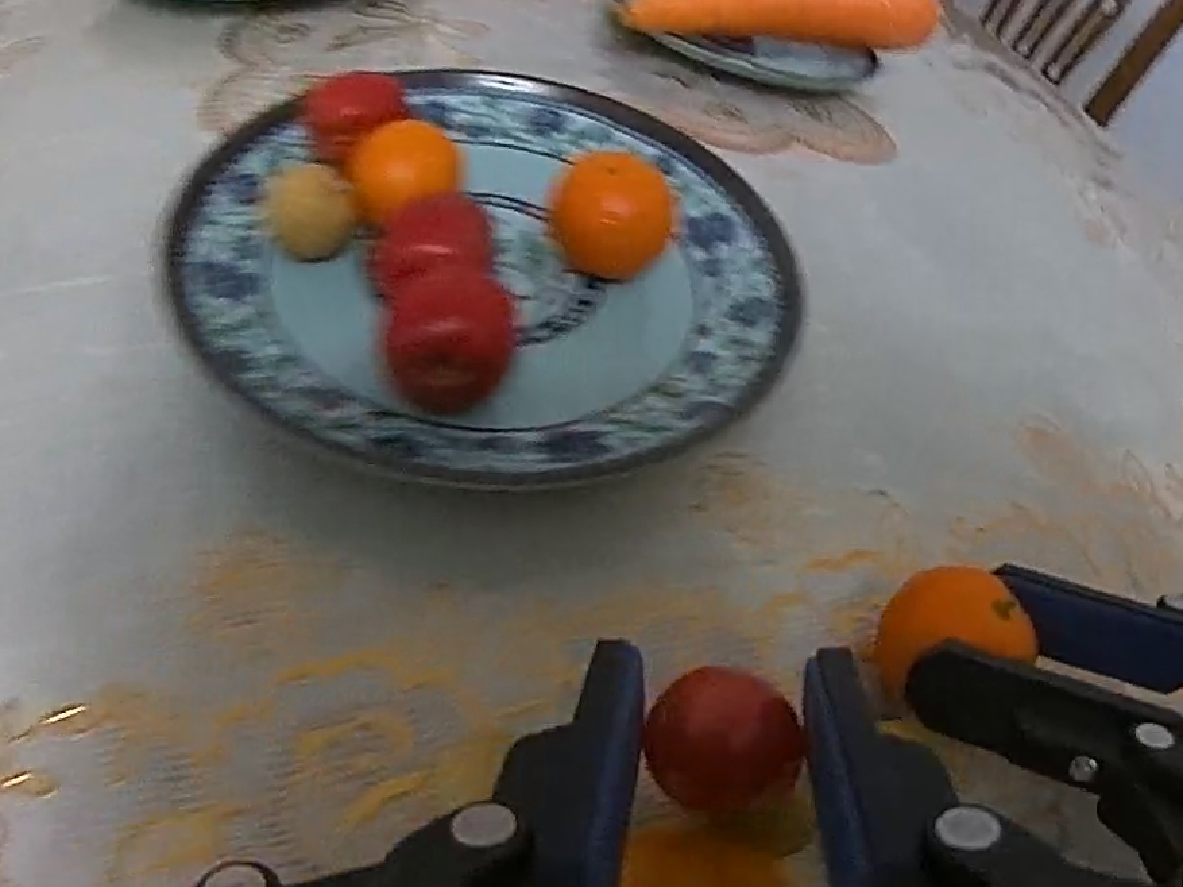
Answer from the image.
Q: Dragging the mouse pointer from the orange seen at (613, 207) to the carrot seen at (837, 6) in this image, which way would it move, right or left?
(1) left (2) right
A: (2) right
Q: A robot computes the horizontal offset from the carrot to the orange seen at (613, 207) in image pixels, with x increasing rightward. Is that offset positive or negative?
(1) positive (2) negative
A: (2) negative
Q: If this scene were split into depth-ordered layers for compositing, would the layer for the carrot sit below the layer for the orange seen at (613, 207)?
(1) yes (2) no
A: (1) yes
